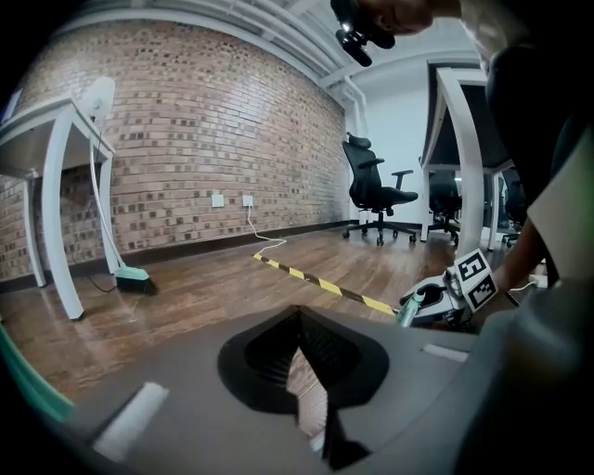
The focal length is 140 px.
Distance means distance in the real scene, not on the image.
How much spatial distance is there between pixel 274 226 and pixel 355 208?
1.75m

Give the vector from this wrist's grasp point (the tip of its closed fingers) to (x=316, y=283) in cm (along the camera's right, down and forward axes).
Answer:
(6.0, 12.8, 42.1)

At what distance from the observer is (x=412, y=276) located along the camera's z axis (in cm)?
50.1

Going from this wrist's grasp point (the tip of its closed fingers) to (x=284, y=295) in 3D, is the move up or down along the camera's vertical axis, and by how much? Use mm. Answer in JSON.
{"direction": "down", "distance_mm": 147}

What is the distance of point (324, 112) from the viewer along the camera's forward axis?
1756mm

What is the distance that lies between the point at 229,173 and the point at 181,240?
63.4 cm

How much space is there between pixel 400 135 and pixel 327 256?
2.41 meters

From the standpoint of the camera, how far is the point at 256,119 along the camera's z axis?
3.541ft

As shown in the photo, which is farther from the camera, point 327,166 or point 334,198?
point 334,198

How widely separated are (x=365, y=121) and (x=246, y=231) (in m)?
2.51

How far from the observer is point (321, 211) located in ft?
6.33

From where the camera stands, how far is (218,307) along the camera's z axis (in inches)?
14.87

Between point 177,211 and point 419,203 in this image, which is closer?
point 177,211

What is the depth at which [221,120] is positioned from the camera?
0.87 metres

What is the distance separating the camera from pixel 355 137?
4.455 ft

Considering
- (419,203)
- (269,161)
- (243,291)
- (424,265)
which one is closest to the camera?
(243,291)

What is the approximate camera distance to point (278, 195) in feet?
4.56

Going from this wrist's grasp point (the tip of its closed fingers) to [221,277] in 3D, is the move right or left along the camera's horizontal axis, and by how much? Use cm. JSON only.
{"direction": "left", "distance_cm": 35.9}

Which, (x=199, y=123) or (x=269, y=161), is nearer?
(x=199, y=123)

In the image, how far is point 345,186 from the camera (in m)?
2.36

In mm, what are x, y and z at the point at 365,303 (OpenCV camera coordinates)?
(205, 205, 385)

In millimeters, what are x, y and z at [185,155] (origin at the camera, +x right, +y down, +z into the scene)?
(-810, -587, 753)

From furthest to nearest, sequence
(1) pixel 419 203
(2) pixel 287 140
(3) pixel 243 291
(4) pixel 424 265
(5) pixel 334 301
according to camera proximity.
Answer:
1. (1) pixel 419 203
2. (2) pixel 287 140
3. (4) pixel 424 265
4. (3) pixel 243 291
5. (5) pixel 334 301

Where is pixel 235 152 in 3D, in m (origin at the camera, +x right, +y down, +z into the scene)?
(-0.532, -0.713, 1.013)

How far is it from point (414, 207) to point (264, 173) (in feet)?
7.13

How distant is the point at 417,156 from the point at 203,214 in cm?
280.8

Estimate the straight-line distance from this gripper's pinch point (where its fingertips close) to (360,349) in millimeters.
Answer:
60
